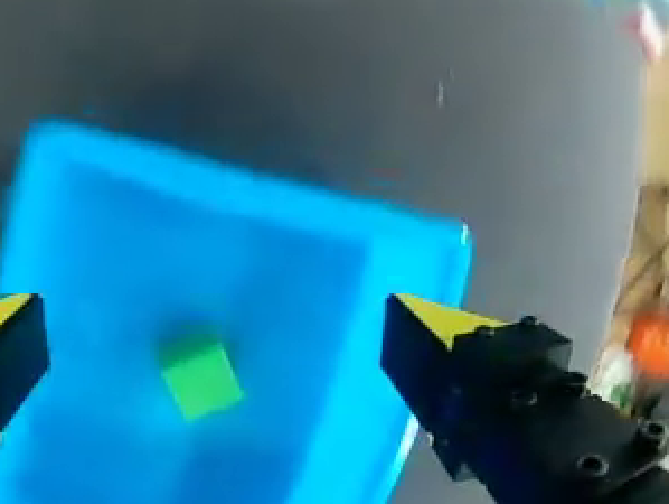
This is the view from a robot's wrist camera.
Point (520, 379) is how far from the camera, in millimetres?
80 mm from the camera.
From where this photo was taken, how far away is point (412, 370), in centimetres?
I'd estimate 11.0 cm.
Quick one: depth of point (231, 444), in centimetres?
That's 23.9 cm.
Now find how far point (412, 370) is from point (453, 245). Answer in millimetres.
87 mm or so.
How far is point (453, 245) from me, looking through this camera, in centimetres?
About 18.7 cm.
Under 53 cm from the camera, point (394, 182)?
yes
